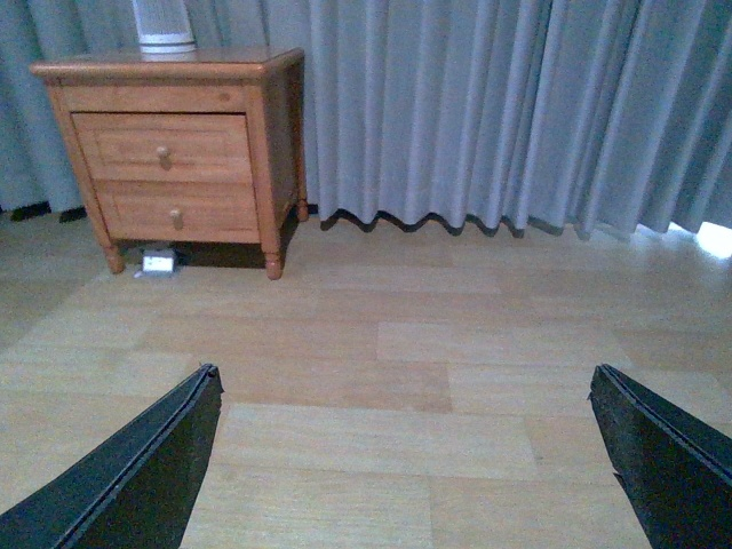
1. What is the depth value of the point at [515, 496]? Round it.
The depth is 65 cm.
2. how far away is the point at [606, 249] from the camera in this shot
Round it.
The point at [606, 249] sits about 130 cm away.
3. What depth does the camera see the point at [488, 432] at? Round it.
It's roughly 75 cm from the lens.
4. What's the distance from my viewpoint to the point at [177, 206]? Round it.
105 cm from the camera.
5. I need the actual distance from the point at [177, 206] to the point at [606, 249], not the on-screen one. Round it.
116 cm
